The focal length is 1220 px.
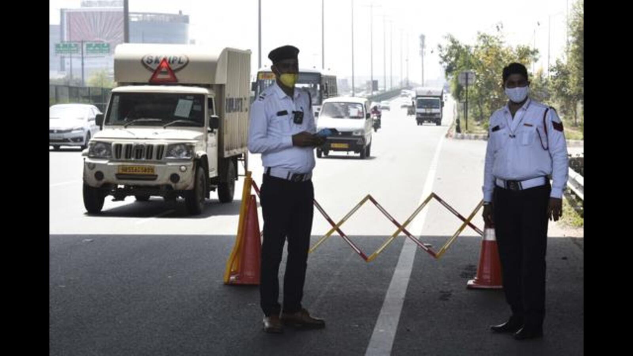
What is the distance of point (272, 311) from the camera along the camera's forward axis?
29.4 feet

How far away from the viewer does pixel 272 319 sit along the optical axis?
894 centimetres

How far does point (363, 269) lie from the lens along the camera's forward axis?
1250 cm

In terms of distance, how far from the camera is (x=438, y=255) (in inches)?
496

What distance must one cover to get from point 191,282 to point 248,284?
62cm

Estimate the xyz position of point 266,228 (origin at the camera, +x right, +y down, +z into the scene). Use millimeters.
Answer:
(-369, 375, 9023)

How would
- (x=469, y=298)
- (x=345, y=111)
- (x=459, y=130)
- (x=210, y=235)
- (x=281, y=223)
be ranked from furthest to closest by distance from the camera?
1. (x=459, y=130)
2. (x=345, y=111)
3. (x=210, y=235)
4. (x=469, y=298)
5. (x=281, y=223)

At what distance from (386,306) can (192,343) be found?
2.21 m

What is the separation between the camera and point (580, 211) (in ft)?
60.0

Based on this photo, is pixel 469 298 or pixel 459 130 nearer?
pixel 469 298

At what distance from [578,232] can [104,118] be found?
7755 mm

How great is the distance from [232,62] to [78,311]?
11.9 metres

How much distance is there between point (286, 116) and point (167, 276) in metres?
3.60

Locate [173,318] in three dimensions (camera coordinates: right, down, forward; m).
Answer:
(-1.12, 1.10, 9.57)

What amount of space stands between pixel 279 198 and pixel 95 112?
33829 mm

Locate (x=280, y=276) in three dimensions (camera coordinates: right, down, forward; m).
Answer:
(-0.35, 0.98, 12.13)

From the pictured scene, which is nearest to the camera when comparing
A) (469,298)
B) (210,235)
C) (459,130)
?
(469,298)

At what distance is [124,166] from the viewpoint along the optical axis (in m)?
18.5

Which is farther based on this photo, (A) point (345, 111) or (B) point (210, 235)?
(A) point (345, 111)

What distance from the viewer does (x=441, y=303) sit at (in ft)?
34.0

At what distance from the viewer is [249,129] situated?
29.5 ft

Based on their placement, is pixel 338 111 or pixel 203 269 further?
pixel 338 111

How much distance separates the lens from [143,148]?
730 inches
